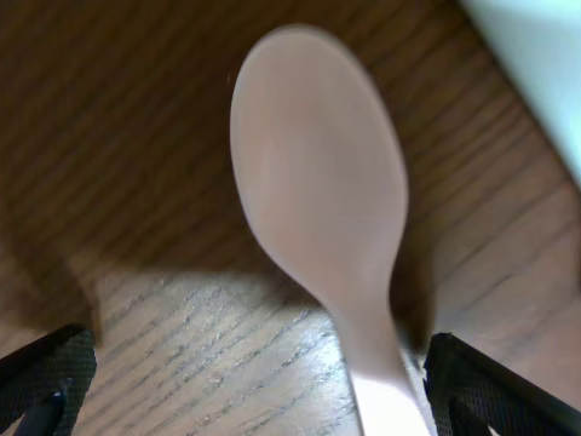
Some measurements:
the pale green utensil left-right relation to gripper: Right
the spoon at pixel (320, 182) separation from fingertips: 4.5cm
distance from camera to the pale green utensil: 7.9cm
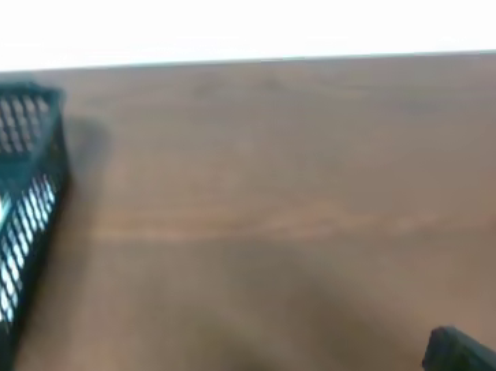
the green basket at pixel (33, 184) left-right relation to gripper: Left
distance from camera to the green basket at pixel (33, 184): 35.1cm
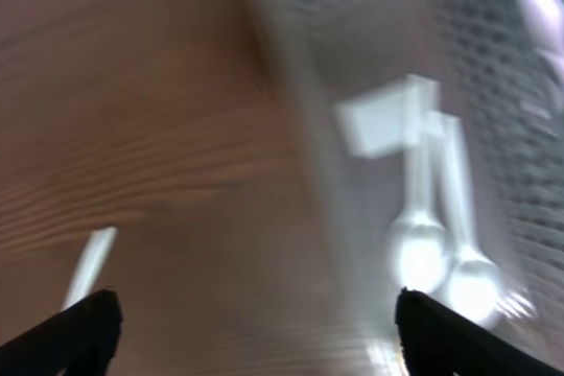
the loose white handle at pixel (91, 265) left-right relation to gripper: Left
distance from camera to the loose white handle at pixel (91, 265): 34.3cm
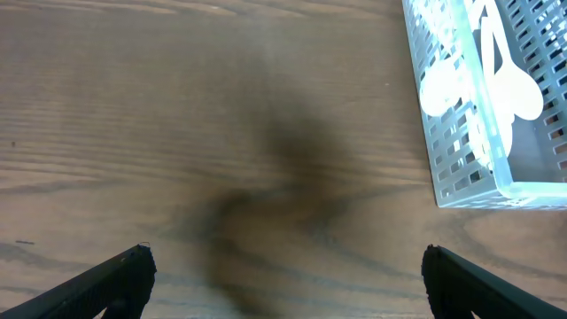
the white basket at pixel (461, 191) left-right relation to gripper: Right
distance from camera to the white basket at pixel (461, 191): 20.1cm
